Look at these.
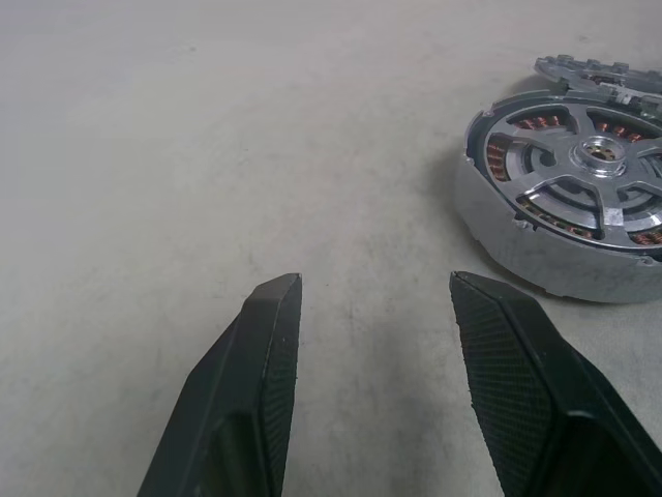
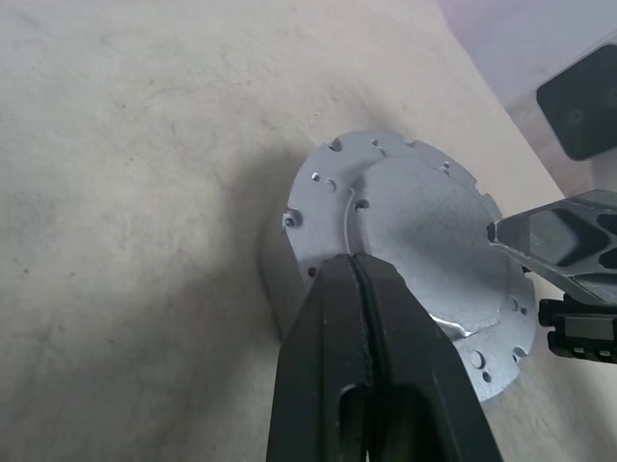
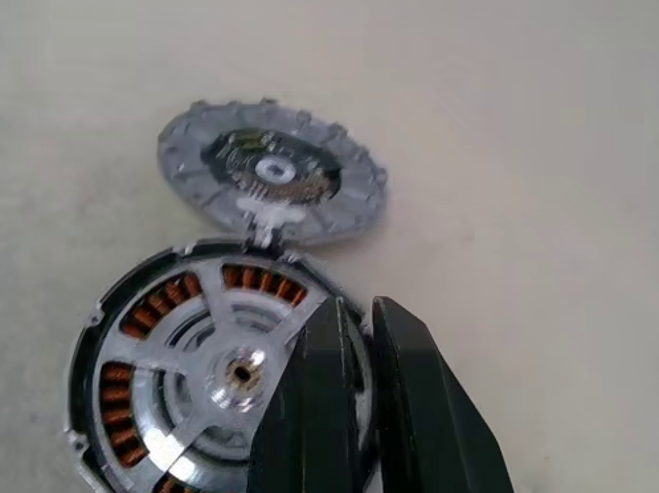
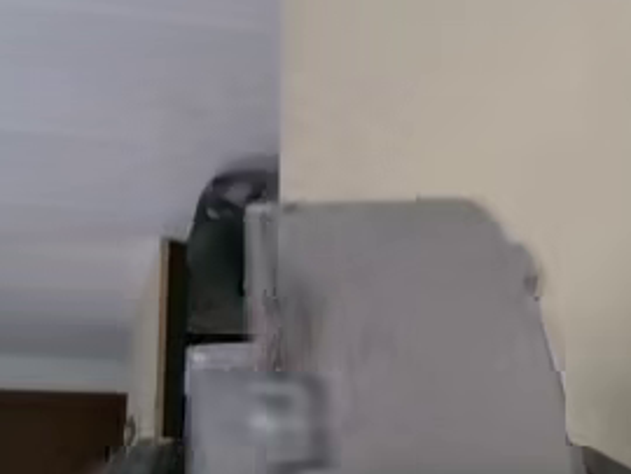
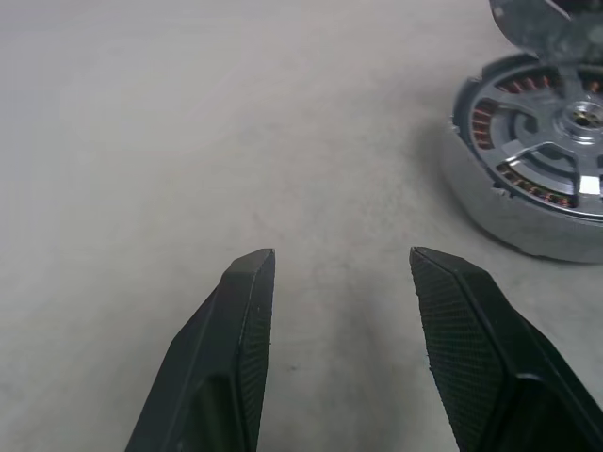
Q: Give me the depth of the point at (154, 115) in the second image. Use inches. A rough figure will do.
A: 6 in
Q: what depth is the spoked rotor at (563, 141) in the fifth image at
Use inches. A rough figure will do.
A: 5 in
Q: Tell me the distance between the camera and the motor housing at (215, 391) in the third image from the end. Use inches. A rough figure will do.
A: 4 in
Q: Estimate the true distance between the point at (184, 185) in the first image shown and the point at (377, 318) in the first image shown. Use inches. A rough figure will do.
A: 4 in
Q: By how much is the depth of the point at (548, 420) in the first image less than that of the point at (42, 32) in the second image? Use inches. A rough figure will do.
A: 3 in
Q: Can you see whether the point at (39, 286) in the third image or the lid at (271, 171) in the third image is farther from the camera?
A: the lid at (271, 171) in the third image
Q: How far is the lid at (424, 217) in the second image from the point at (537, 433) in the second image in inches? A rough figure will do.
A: 5 in
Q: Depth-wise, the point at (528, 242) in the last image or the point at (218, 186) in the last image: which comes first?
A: the point at (528, 242) in the last image
